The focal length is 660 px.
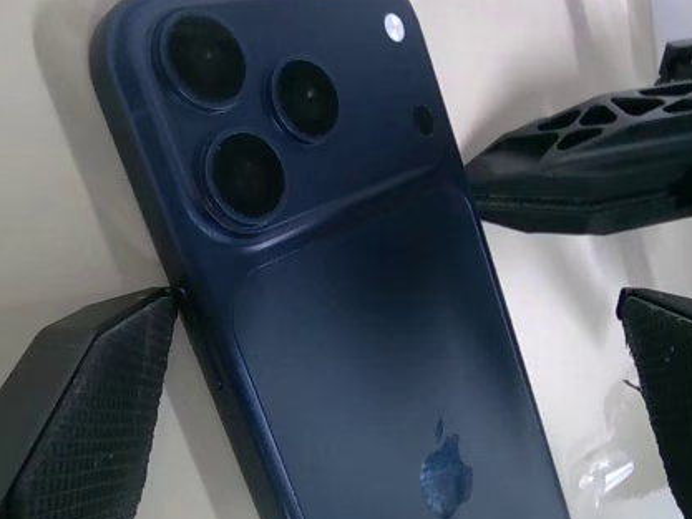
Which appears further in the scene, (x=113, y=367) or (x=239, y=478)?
(x=239, y=478)

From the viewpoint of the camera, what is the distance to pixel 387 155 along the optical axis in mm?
123

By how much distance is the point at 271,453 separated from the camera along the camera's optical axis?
0.101m

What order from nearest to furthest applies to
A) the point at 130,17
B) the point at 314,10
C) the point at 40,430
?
the point at 40,430
the point at 130,17
the point at 314,10

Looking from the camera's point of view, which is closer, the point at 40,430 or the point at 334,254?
the point at 40,430

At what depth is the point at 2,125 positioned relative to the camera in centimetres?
8.6

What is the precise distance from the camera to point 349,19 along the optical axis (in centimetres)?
12.0

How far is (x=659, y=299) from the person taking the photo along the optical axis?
94 millimetres

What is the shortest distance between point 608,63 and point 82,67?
7.16 inches

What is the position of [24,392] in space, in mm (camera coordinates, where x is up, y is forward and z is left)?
(-14, 67, 33)

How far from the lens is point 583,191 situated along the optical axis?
14.6cm

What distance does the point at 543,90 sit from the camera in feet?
0.613

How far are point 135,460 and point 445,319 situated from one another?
0.068m

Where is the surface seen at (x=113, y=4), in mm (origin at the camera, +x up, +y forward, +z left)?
(39, 97, 35)

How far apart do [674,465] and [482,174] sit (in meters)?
0.080

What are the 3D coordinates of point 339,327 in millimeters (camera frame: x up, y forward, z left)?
(-12, 112, 1)

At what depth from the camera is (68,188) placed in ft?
0.299

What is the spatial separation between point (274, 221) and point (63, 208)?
3.1 centimetres

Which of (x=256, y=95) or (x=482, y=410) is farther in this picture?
(x=482, y=410)

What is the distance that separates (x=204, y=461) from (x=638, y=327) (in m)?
0.069

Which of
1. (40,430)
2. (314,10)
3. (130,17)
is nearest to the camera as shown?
(40,430)

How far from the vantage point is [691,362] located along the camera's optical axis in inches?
3.29
